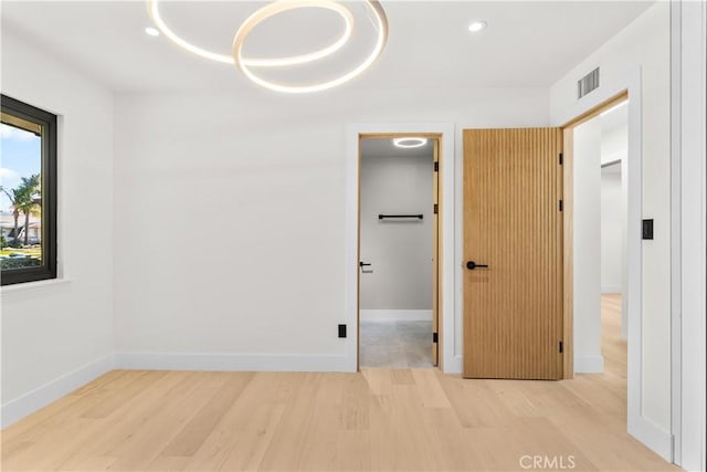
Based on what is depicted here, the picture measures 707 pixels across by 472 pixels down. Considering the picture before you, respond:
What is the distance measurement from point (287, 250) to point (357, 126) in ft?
4.14

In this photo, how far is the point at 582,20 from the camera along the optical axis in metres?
2.24

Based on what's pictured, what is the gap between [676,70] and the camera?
6.29 ft

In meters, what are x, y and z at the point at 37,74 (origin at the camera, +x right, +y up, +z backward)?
(-2.20, 1.12, -2.58)

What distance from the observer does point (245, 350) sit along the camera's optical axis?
332cm

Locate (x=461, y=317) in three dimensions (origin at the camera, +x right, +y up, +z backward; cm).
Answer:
(95, -72, -328)

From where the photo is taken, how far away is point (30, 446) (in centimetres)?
209

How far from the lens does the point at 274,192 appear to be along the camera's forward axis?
10.9ft

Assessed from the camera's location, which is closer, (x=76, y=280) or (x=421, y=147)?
(x=76, y=280)

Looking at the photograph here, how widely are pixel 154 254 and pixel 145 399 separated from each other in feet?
4.09

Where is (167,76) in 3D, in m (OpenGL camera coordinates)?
(-1.52, 1.30, -3.03)

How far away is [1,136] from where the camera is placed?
8.10 feet

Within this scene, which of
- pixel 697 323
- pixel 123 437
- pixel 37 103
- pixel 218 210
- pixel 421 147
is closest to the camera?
pixel 697 323

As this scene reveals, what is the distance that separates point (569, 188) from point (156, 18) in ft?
10.1

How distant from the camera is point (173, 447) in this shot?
6.84 ft

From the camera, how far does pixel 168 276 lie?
335cm

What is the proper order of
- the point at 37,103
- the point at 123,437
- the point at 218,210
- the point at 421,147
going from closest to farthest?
the point at 123,437 < the point at 37,103 < the point at 218,210 < the point at 421,147

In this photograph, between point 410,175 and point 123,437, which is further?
point 410,175

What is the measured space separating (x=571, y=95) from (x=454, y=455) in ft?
8.96

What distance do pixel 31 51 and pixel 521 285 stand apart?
3990 millimetres

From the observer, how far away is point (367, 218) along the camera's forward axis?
5.46 metres

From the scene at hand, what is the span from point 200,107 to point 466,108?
2.38 m

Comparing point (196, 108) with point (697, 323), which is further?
point (196, 108)
